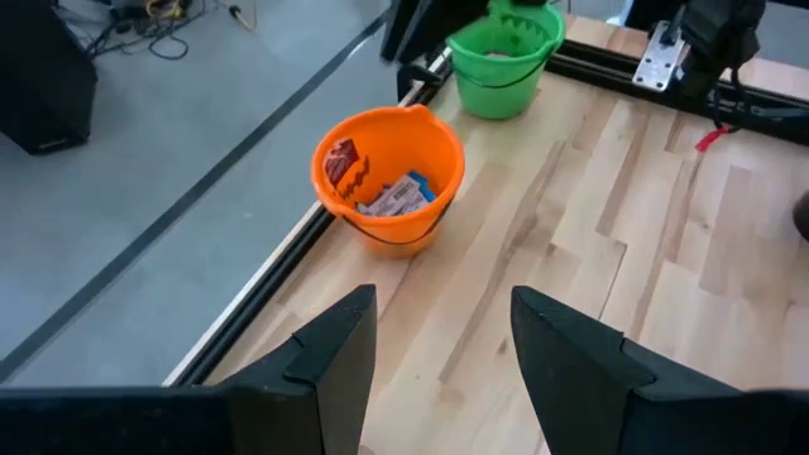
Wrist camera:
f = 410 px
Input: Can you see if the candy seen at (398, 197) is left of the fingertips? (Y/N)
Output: Y.
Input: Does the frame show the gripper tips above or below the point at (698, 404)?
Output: Above.
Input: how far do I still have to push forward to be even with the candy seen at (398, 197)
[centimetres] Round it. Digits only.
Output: 41
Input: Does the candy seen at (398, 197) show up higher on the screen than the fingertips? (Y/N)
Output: Y.
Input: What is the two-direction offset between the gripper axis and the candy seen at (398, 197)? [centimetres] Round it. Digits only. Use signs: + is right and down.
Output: [-2, 8]
